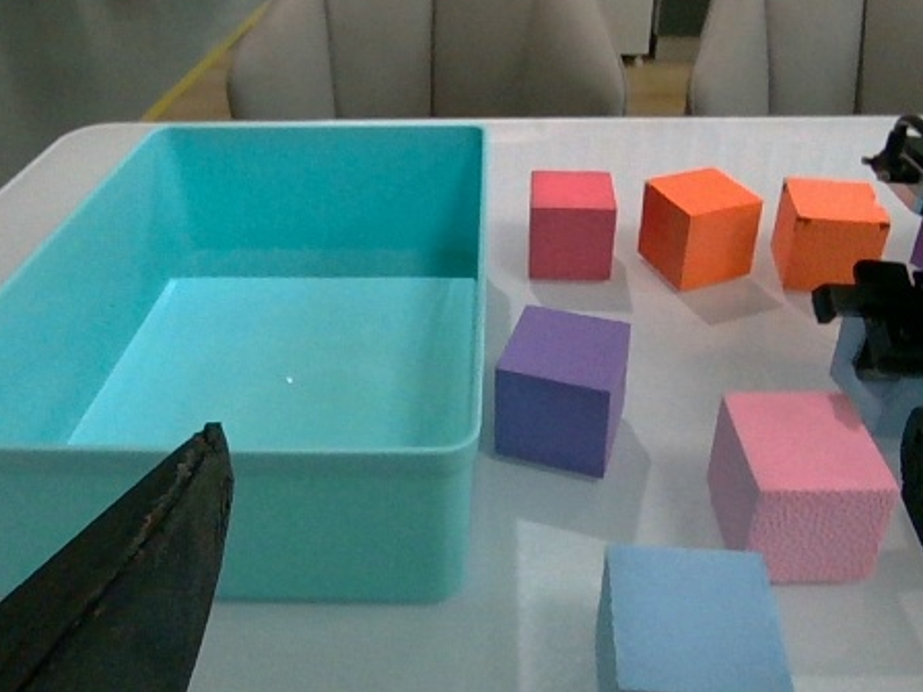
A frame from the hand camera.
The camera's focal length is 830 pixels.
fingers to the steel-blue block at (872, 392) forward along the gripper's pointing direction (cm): 25.3
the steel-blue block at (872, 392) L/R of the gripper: right
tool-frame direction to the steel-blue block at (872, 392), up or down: down
